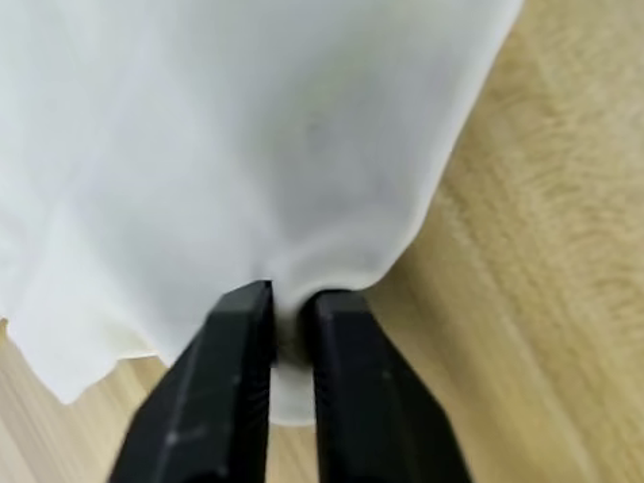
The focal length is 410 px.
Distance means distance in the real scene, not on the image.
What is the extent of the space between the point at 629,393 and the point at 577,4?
6.6 cm

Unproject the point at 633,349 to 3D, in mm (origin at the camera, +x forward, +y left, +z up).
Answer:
(75, -53, -19)

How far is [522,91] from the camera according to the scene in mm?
71

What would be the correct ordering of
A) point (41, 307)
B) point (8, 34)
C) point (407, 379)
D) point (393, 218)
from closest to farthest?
point (407, 379) < point (393, 218) < point (8, 34) < point (41, 307)

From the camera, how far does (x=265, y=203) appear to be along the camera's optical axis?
0.293ft

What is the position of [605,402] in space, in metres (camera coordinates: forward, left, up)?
(0.080, -0.052, -0.030)

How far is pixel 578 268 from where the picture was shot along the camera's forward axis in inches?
2.96

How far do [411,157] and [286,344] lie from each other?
0.160 ft

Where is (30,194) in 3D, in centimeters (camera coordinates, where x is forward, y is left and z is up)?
(13.7, 10.3, 1.7)

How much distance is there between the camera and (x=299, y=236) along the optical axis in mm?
87

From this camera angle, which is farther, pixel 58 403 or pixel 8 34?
pixel 58 403

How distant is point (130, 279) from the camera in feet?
0.404

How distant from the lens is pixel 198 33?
8.9cm

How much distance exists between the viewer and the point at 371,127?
8.0 cm

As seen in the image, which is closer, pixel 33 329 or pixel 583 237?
pixel 583 237

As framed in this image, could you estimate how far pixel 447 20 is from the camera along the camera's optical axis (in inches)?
2.76

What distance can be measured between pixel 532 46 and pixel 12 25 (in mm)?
141

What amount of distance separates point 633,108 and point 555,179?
0.55 inches

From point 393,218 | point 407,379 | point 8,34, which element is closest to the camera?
point 407,379

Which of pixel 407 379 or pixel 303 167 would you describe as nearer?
pixel 407 379

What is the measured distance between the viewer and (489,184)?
7.7 cm

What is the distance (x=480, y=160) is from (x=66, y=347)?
16.4cm

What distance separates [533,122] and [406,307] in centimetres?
4.2
